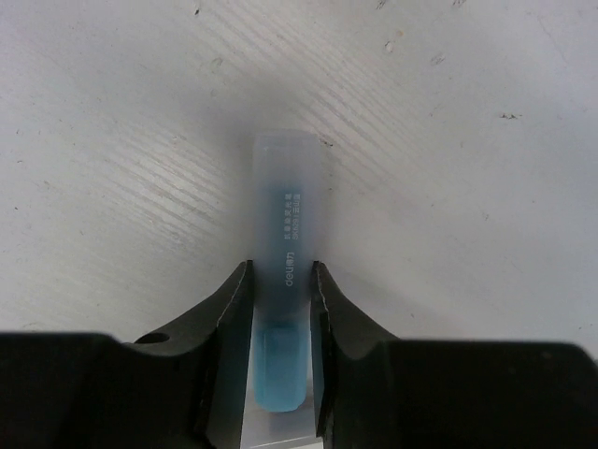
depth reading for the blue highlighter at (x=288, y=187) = 12.8 cm.
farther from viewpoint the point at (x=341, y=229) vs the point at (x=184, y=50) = The point at (x=341, y=229).
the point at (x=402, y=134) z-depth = 13.6 cm.
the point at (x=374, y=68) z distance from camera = 12.7 cm.
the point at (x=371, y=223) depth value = 14.7 cm.
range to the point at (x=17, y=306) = 14.6 cm.
